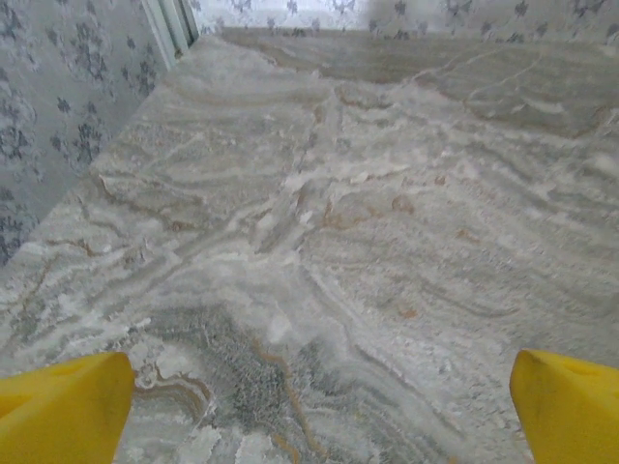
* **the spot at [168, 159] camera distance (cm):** 28.6
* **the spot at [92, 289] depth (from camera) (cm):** 21.7
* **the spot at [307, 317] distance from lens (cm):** 19.6
